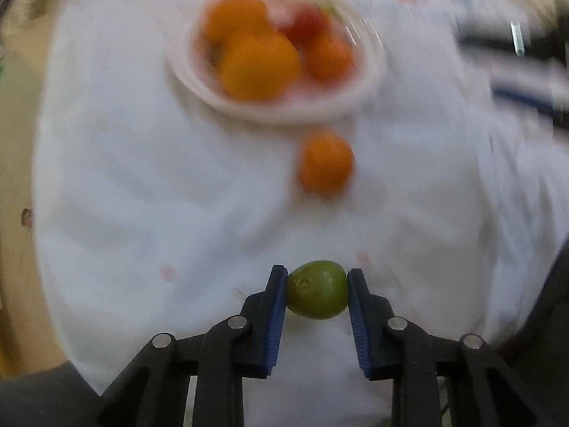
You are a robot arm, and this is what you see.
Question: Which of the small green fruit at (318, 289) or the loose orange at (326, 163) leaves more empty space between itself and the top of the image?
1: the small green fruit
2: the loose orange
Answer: 1

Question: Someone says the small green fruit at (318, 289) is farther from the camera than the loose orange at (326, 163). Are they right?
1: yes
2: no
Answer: 2

